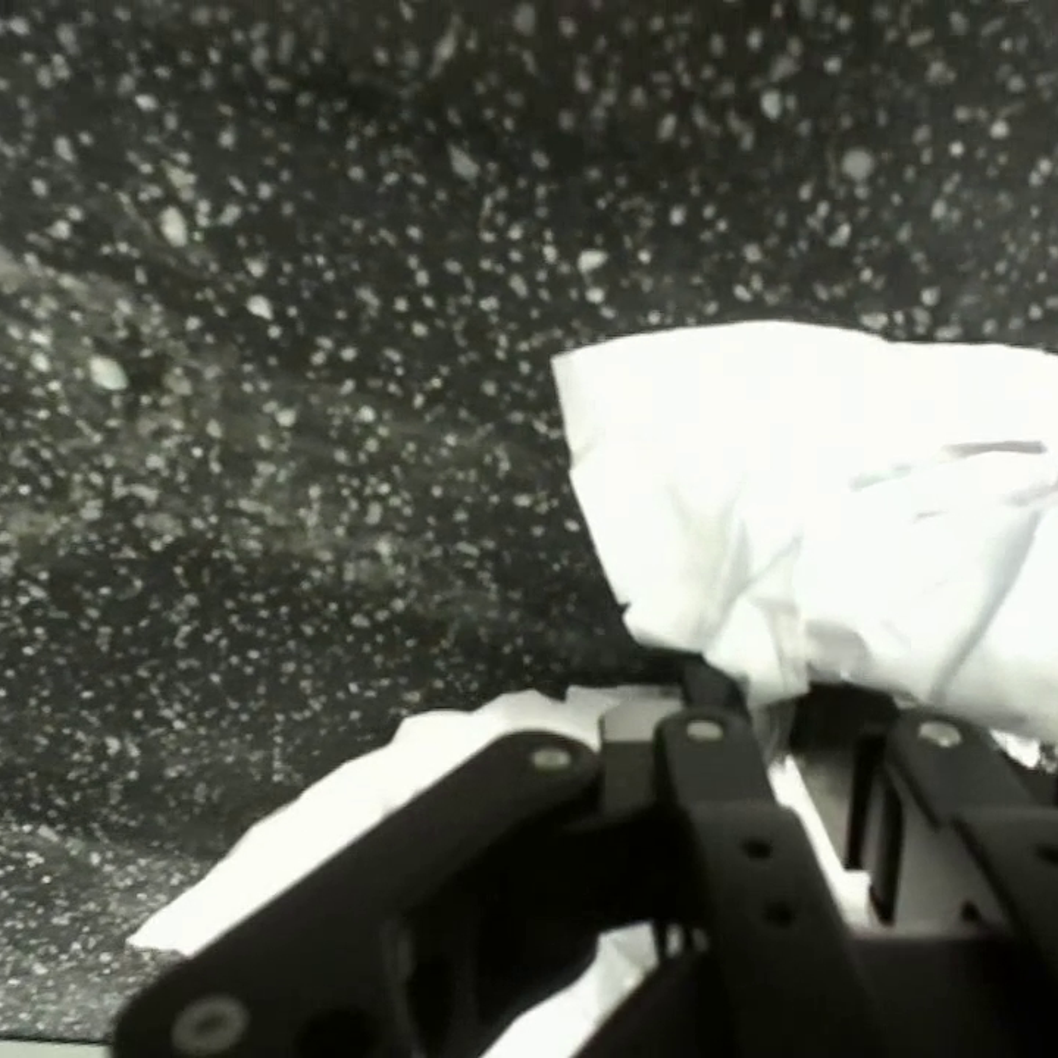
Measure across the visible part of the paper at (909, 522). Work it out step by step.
True span: about 4.6 cm
Opposite edges: (891, 692), (929, 345)
Apparent span = sqrt((929 - 891)^2 + (692 - 345)^2) = 349 px
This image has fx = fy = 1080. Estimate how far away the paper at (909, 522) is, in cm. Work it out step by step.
Distance = focal length * true span / apparent span = 1080 * 4.6 / 349 = 14.2 cm
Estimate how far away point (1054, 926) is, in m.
0.088
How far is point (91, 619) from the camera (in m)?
0.180
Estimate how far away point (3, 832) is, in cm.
21.6
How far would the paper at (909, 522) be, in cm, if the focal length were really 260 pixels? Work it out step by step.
Distance = focal length * true span / apparent span = 260 * 4.6 / 349 = 3.4 cm
